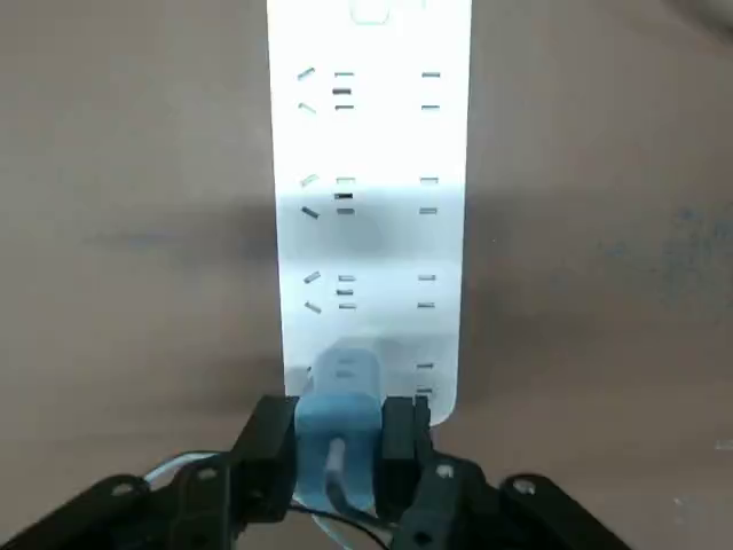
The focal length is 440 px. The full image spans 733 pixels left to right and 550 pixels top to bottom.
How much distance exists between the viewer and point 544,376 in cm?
23.0

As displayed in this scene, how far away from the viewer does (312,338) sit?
0.200m

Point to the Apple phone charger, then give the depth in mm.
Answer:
[338,430], 127 mm

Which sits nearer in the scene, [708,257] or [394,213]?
[394,213]

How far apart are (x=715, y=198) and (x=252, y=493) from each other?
240mm

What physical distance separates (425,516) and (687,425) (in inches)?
8.97

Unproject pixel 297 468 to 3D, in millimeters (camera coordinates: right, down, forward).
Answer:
(-21, 54, 128)

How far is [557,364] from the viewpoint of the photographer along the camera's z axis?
229 mm

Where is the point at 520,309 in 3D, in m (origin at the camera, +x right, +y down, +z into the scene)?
(0.075, 0.015, 0.220)

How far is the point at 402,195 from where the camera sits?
0.615 feet

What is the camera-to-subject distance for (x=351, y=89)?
177 millimetres

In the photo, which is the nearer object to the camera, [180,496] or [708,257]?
[180,496]

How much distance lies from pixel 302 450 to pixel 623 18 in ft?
0.716

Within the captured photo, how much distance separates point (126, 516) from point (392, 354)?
13.0 cm

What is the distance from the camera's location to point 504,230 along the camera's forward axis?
211 mm

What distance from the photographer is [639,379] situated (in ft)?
0.764

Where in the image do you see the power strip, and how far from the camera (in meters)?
(369,195), 0.187 meters

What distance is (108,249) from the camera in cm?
20.4

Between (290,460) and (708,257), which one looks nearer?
(290,460)
